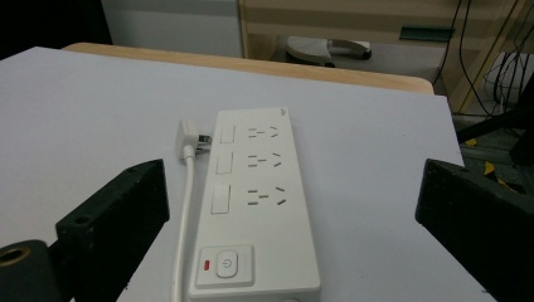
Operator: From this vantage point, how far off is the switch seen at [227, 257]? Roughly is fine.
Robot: around 18cm
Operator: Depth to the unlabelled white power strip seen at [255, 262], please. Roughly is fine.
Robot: around 18cm
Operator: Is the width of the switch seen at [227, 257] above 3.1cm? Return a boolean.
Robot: false
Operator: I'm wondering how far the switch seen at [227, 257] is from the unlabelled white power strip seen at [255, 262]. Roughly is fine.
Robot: around 2cm
